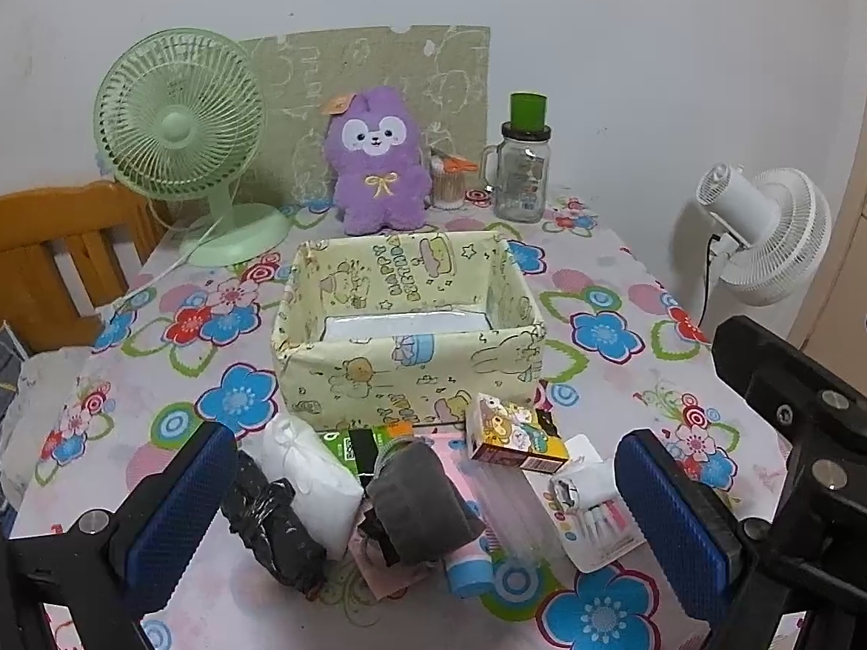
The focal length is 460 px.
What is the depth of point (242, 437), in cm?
35.5
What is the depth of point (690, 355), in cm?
42.0
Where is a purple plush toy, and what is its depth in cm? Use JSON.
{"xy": [378, 171], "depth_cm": 60.9}
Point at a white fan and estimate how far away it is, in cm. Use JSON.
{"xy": [767, 238], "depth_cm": 66.0}
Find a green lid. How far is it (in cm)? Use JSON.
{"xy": [529, 112], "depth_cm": 58.0}
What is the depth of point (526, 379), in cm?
34.2
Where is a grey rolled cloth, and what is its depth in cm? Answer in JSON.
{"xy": [419, 500], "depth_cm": 25.3}
